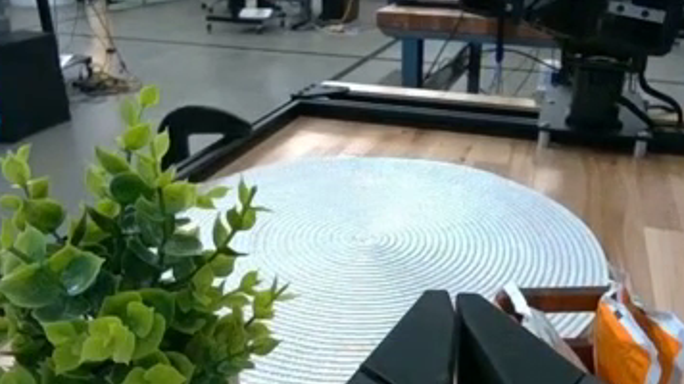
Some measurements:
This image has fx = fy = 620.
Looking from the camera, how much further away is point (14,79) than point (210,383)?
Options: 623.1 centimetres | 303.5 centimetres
303.5 centimetres
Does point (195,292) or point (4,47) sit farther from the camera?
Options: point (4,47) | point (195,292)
point (4,47)
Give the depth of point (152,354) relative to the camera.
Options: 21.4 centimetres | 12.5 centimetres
21.4 centimetres
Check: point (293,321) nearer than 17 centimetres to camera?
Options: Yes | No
No
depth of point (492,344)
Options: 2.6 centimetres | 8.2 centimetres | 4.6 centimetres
8.2 centimetres
